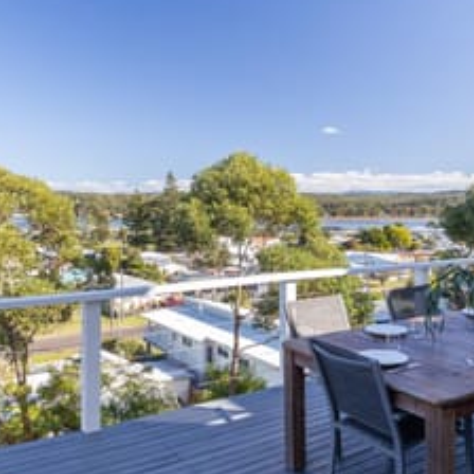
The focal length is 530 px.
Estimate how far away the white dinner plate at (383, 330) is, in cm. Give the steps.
Opposite edges: (363, 330), (408, 330)
Real span ≈ 25.7 cm
Apparent span = 408 − 363 = 45 px
Depth = focal length × real span ÷ apparent span = 530 × 25.7 ÷ 45 = 302.7 cm
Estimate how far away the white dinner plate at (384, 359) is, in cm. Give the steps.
Opposite edges: (360, 354), (409, 356)
Real span ≈ 22.9 cm
Apparent span = √((409 − 360)² + (356 − 354)²) = 49 px
Depth = focal length × real span ÷ apparent span = 530 × 22.9 ÷ 49 = 247.7 cm
